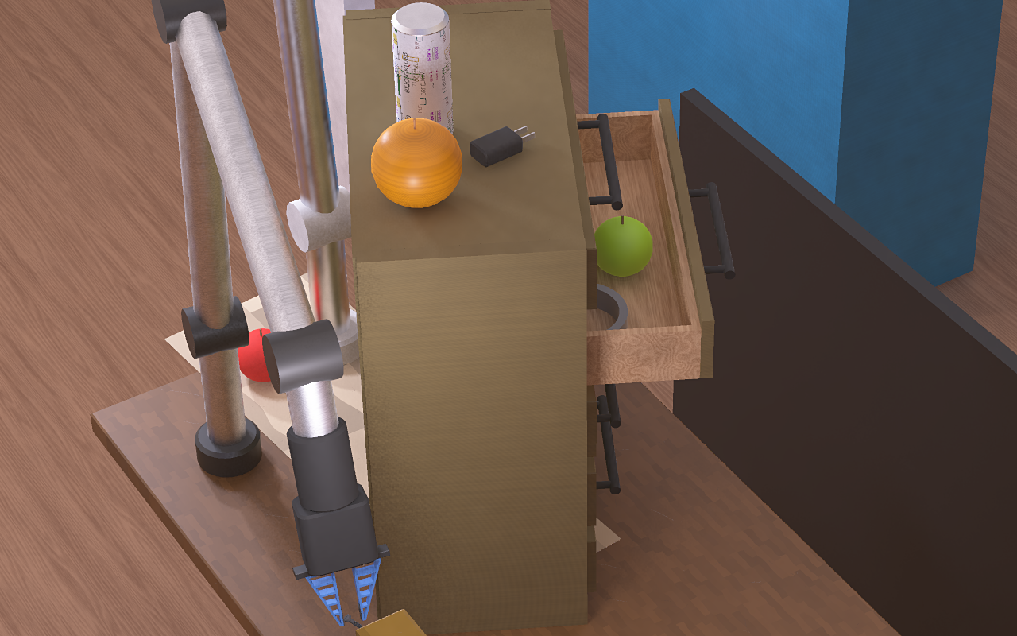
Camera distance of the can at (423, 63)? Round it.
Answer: 2.5 m
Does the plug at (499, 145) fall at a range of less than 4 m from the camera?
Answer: Yes
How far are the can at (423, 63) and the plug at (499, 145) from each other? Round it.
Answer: 0.1 m
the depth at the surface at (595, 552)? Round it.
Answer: 2.7 m
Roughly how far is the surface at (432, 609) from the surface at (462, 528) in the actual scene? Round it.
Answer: 0.1 m
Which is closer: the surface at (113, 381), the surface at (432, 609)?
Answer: The surface at (432, 609)
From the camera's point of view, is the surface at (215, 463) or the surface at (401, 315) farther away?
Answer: The surface at (215, 463)
